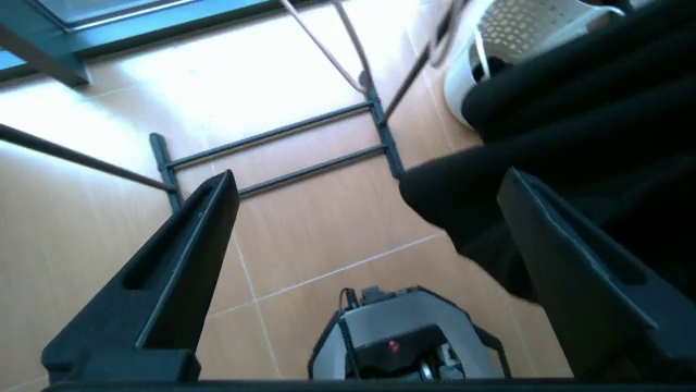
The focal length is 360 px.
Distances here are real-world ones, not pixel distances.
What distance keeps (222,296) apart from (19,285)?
2.025 feet

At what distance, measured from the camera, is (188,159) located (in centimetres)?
116.2

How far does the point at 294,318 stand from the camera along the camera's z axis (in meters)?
1.163

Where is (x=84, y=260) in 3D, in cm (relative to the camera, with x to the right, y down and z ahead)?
(-82.4, 20.8, 111.5)

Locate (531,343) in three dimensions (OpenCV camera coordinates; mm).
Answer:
(658, 519, 1225)

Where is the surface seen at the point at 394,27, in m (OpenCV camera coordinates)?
(0.186, -0.613, 1.291)

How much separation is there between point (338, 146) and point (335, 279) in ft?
1.488

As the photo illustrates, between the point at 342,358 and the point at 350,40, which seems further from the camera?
the point at 350,40

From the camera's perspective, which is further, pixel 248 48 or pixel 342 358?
pixel 248 48

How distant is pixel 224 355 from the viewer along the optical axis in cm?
112.9

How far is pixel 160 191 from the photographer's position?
3.806ft

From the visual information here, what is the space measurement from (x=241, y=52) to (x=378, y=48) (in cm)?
48.5

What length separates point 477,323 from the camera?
1.215 metres

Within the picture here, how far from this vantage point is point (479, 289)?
1231 mm

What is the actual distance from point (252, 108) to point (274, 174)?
0.790 ft

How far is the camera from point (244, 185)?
118.8 cm

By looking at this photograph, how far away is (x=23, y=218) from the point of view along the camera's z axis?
1.112 m

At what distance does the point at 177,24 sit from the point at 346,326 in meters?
1.081

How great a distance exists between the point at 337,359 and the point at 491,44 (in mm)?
1158

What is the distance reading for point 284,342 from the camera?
1.152m
